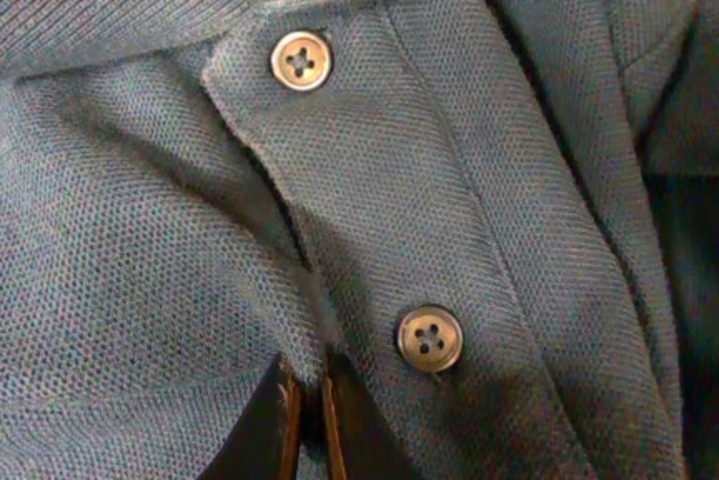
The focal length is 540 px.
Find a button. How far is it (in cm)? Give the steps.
Location: (428, 332)
Opposite edges: (396, 339), (461, 339)
Apparent size = 461 - 396 = 65 px
Actual size ~ 1.3 cm
Distance from the camera = focal length * actual size / apparent size = 540 * 1.3 / 65 = 10.8 cm
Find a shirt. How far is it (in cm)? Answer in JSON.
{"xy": [105, 220], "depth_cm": 9.6}
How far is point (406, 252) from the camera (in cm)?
10.9
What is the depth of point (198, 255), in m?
0.096
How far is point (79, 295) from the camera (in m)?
0.093
